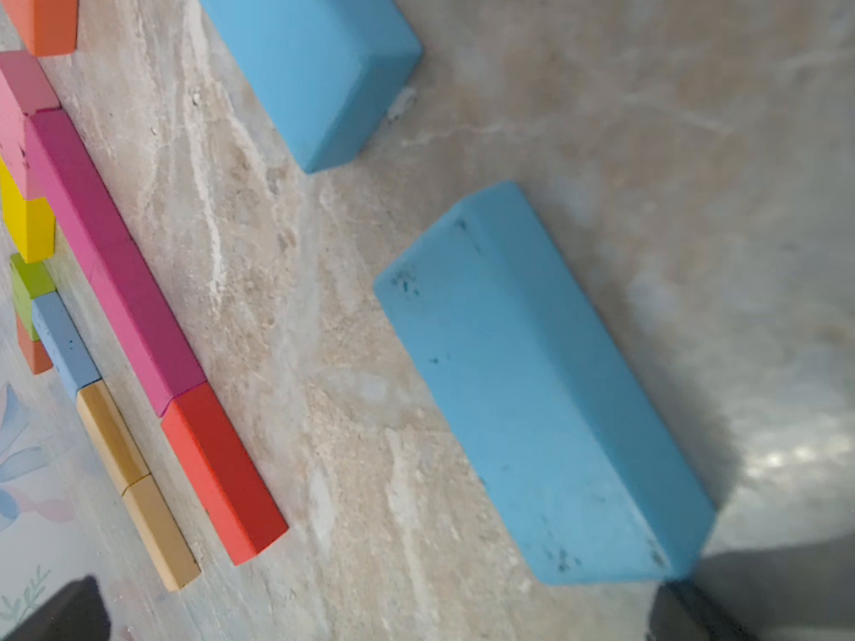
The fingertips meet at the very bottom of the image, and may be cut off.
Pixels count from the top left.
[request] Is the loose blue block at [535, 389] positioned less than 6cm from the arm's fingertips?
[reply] Yes
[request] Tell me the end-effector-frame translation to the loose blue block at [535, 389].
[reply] Right 2.2cm, up 3.6cm and forward 0.9cm
